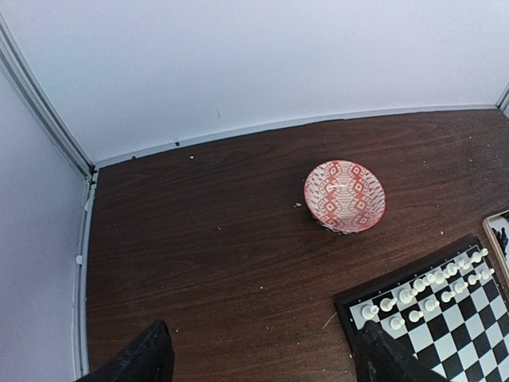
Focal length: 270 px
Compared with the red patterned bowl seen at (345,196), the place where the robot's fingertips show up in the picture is lower.
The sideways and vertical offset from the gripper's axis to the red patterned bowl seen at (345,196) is 12.8 centimetres to the right and 7.8 centimetres down.
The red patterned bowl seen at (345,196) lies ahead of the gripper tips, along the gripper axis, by 31.1 centimetres.
